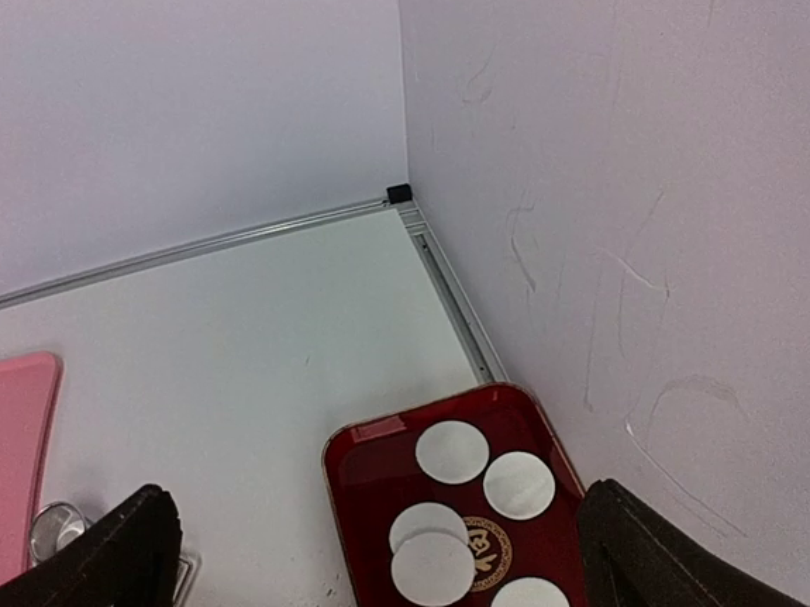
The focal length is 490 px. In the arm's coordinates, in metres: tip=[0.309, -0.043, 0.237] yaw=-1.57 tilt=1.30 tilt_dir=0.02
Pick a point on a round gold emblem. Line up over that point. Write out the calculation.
Round gold emblem: pixel (485, 547)
Spot straight below the gripper: below the picture
Offset right in the picture ≈ 0.048 m
Offset up in the picture ≈ 0.054 m
Picture right, in the arm's axes = (cos(yaw), sin(yaw)) = (cos(-1.57), sin(-1.57)) = (0.001, -1.000)
Picture up, in the arm's axes = (-sin(yaw), cos(yaw)) = (1.000, 0.001)
Move = offset right × picture right + offset up × picture up = 0.048 × (0.001, -1.000) + 0.054 × (1.000, 0.001) = (0.054, -0.048) m
New position = tip + move = (0.309, -0.043) + (0.054, -0.048) = (0.363, -0.091) m
Distance to move = √(0.054² + (-0.048)²) = 0.072 m
Lined up before moving (within 0.02 m)? 0.072 ≥ 0.02, so no
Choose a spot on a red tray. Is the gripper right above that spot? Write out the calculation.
Red tray: pixel (362, 473)
Spot straight below the gripper: below the picture
Offset right in the picture ≈ -0.037 m
Offset up in the picture ≈ 0.117 m
Picture right, in the arm's axes = (cos(yaw), sin(yaw)) = (cos(-1.57), sin(-1.57)) = (0.001, -1.000)
Picture up, in the arm's axes = (-sin(yaw), cos(yaw)) = (1.000, 0.001)
Move = offset right × picture right + offset up × picture up = -0.037 × (0.001, -1.000) + 0.117 × (1.000, 0.001) = (0.117, 0.037) m
New position = tip + move = (0.309, -0.043) + (0.117, 0.037) = (0.426, -0.006) m
Distance to move = √(0.117² + 0.037²) = 0.123 m
Lined up (within 0.02 m)? 0.123 ≥ 0.02, so no
